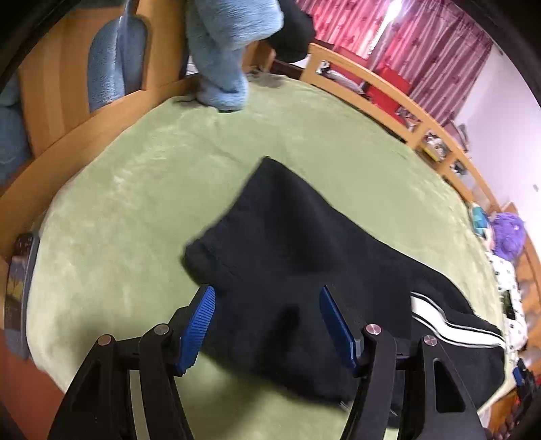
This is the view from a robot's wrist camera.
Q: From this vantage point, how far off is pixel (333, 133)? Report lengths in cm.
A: 55.1 centimetres
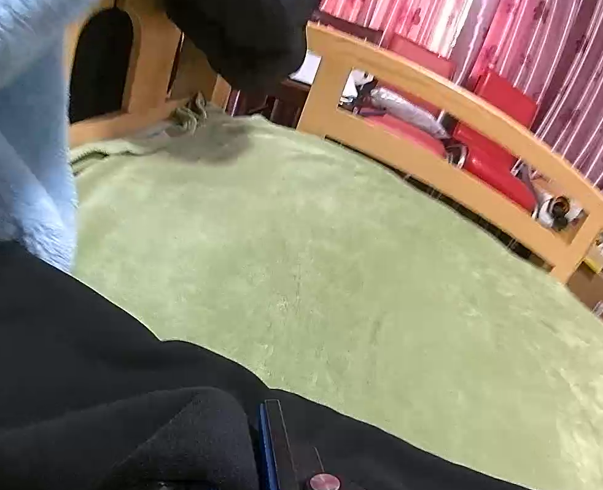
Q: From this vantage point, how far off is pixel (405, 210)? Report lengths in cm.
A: 62.9 centimetres
